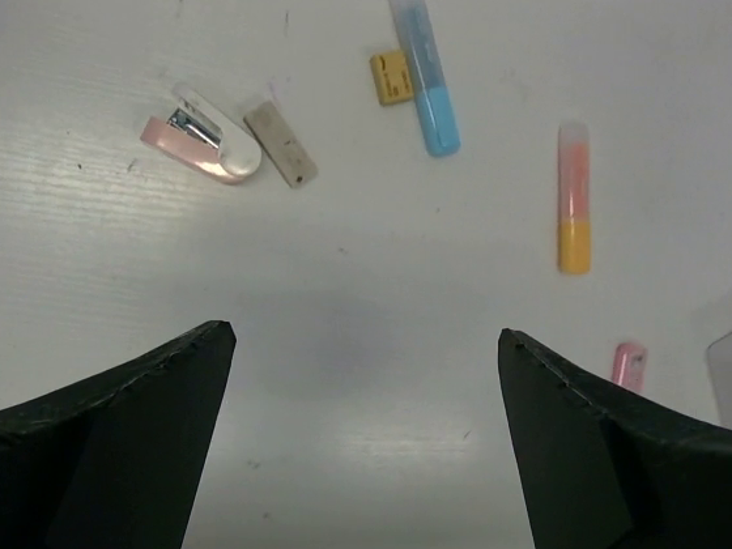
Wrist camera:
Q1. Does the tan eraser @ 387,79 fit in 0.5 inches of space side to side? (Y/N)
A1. N

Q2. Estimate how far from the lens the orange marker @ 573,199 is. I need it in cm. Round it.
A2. 40 centimetres or so.

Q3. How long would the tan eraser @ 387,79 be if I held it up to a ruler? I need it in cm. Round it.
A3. Roughly 3 centimetres.

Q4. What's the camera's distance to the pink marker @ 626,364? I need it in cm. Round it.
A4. About 45 centimetres.

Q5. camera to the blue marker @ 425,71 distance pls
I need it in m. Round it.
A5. Maybe 0.35 metres.

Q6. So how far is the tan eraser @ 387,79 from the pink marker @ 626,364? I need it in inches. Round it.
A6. Best guess: 12 inches.

